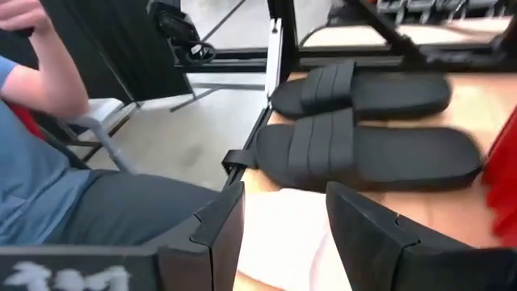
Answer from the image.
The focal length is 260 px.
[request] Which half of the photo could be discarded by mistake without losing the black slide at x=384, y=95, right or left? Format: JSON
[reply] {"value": "left"}
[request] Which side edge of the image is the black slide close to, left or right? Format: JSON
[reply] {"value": "right"}
